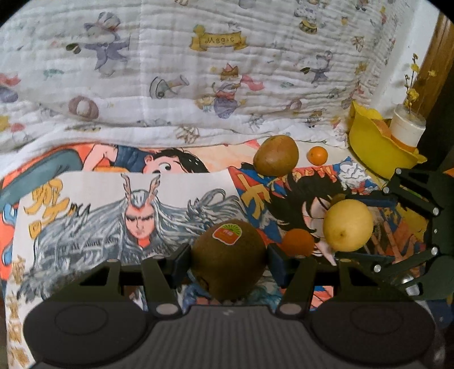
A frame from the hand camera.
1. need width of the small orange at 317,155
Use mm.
Probably around 34 mm.
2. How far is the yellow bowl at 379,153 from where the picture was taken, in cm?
Maybe 34.0 cm.
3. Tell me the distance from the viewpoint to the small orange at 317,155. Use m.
About 0.324 m.
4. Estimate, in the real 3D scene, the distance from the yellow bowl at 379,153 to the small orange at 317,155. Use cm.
I'd say 15.8 cm.
